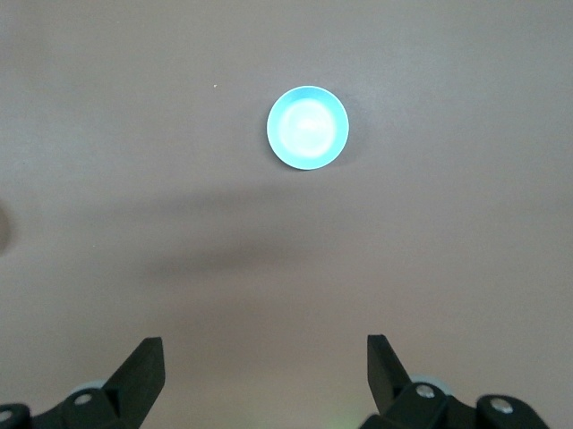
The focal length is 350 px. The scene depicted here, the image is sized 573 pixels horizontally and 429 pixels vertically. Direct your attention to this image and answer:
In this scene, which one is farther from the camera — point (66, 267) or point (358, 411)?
point (358, 411)

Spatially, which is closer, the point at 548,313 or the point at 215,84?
the point at 215,84

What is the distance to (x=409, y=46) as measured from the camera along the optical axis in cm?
52.0

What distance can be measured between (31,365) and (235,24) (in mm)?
712

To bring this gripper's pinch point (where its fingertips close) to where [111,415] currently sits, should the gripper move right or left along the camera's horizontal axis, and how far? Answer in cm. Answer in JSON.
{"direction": "left", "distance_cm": 3.7}

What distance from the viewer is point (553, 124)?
0.54m

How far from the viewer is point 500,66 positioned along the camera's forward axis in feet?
1.71

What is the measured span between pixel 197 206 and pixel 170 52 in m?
0.24

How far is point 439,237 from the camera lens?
1.893 ft

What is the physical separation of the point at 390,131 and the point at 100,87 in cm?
46.3

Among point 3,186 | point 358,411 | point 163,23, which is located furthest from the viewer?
point 358,411

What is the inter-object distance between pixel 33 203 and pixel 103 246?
136 millimetres

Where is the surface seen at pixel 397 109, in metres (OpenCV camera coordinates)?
(0.169, -0.166, 0.539)

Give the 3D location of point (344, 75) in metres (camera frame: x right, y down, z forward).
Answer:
(0.085, -0.216, 0.531)

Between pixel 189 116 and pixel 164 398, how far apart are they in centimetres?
52.2

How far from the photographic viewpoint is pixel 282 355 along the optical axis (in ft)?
2.06

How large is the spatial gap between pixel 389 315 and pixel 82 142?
0.59 metres

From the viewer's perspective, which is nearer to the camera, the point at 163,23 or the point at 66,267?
the point at 163,23

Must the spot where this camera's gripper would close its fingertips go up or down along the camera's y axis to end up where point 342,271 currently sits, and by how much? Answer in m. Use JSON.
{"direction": "down", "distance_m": 0.035}

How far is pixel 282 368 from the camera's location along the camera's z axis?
0.64 meters

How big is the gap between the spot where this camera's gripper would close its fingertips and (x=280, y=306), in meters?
0.46

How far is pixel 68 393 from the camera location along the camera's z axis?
65.7 cm

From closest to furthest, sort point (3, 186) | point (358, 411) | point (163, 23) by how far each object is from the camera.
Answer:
point (163, 23) → point (3, 186) → point (358, 411)

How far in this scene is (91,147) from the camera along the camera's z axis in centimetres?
56.2

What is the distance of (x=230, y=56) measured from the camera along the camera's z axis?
0.53 meters

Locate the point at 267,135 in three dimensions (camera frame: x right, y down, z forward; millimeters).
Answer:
(-34, -128, 552)

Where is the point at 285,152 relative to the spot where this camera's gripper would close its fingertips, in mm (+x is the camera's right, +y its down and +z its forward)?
(5, -160, 383)
